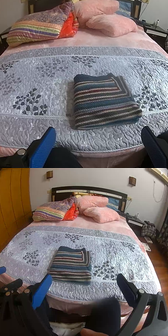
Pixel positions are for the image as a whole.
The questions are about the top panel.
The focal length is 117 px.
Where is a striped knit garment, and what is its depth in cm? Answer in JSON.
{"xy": [105, 101], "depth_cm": 47.5}
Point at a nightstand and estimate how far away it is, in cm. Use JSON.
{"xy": [155, 31], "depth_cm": 164.4}
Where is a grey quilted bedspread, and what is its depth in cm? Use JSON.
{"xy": [22, 83], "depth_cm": 56.2}
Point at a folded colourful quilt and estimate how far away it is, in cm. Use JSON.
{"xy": [37, 26], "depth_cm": 78.1}
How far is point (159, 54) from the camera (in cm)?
95.0
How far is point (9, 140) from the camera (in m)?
0.346
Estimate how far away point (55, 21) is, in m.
0.816
